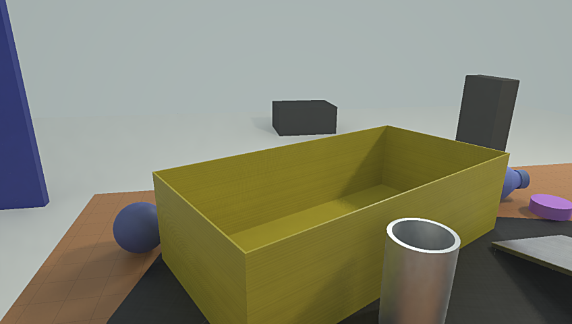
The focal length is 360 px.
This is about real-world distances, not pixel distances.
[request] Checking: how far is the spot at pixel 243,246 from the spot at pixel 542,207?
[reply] 42.3 centimeters
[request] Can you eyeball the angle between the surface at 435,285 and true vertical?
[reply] 1 degree
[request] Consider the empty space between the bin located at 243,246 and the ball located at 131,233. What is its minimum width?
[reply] 0.5 centimeters
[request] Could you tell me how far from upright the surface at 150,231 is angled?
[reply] 13 degrees
